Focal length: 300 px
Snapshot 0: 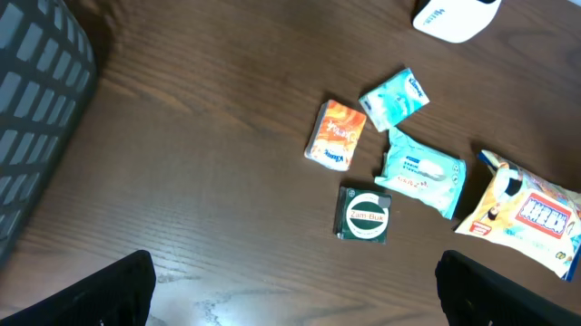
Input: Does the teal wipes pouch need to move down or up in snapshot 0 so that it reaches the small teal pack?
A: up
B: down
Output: A
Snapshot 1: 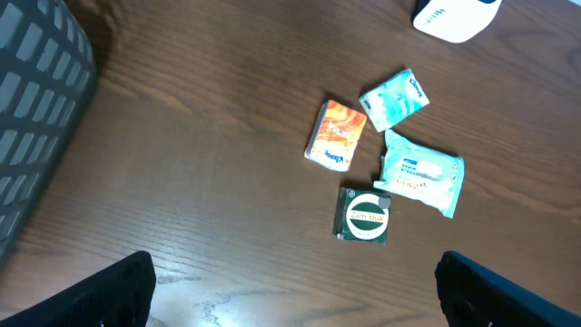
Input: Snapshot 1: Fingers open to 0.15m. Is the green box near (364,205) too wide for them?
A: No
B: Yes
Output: A
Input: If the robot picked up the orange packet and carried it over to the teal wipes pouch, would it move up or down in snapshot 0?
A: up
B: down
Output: B
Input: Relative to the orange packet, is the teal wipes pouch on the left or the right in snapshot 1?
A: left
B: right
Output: B
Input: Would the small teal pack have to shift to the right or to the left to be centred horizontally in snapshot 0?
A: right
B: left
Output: B
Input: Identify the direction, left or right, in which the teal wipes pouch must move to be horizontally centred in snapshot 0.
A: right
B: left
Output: B
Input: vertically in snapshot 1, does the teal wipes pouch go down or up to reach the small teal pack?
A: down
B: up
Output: B
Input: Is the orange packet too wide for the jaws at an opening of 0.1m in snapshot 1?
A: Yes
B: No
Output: B
